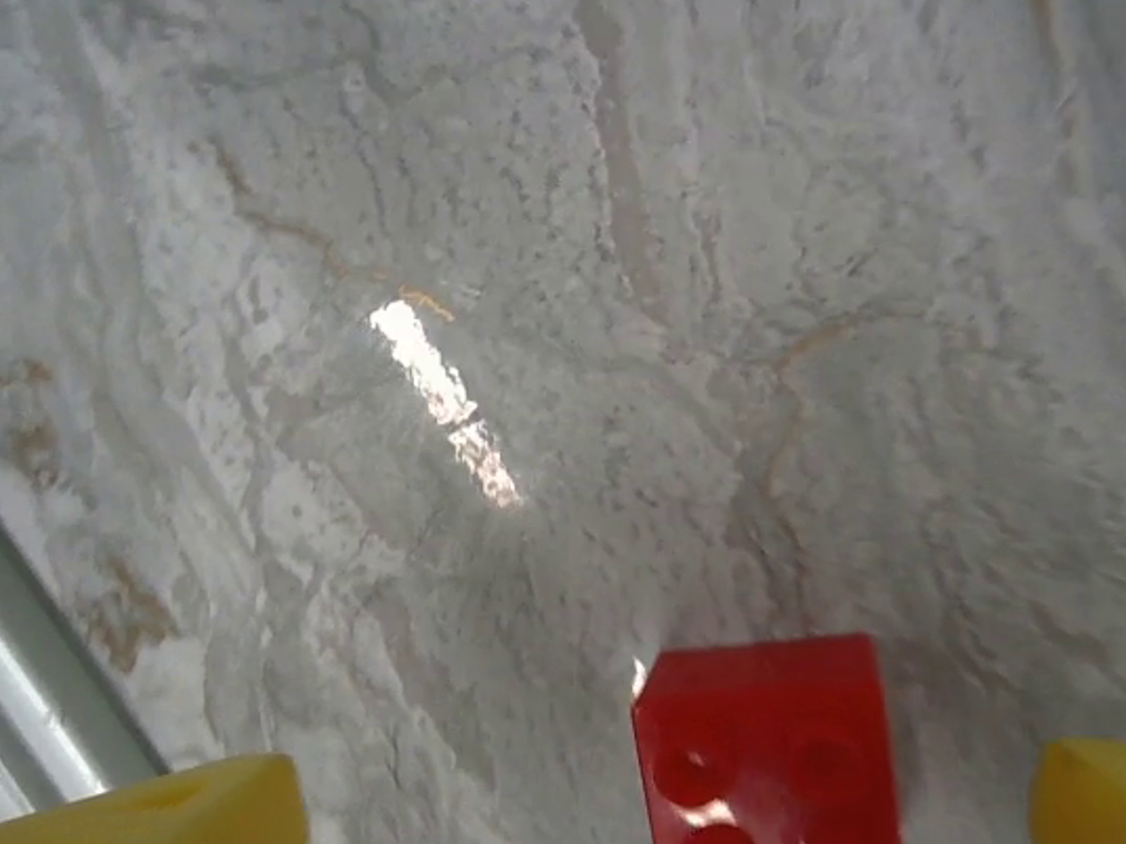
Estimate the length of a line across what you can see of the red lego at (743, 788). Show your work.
Physical size ~ 3.1 cm
Endpoints: (648, 800), (890, 772)
Size in the image = sqrt((890 - 648)**2 + (800 - 772)**2) = 244 px
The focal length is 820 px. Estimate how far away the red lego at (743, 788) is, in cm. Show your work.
Depth = focal length * physical size / size in the image = 820 * 3.1 / 244 = 10.4 cm
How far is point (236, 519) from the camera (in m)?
0.133
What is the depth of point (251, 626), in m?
0.136
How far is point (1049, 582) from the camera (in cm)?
11.1
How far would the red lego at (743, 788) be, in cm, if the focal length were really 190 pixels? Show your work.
Depth = focal length * physical size / size in the image = 190 * 3.1 / 244 = 2.4 cm
